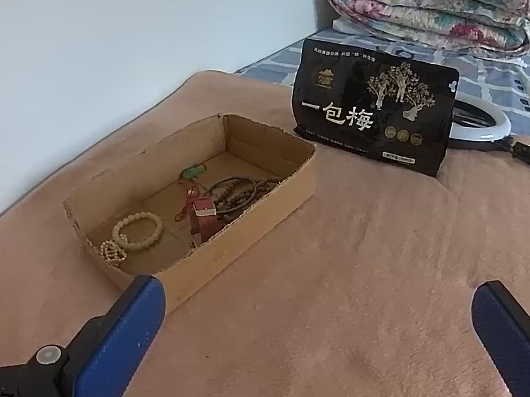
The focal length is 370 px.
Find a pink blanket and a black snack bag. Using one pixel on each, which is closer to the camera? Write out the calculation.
Pink blanket: at (327, 388), depth ≈ 25.4 cm
Black snack bag: at (371, 103), depth ≈ 51.7 cm
Compare the depths: 25.4 < 51.7
Closer to the camera: pink blanket
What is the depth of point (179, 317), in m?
0.303
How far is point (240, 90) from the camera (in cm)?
71.5
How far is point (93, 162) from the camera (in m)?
0.497
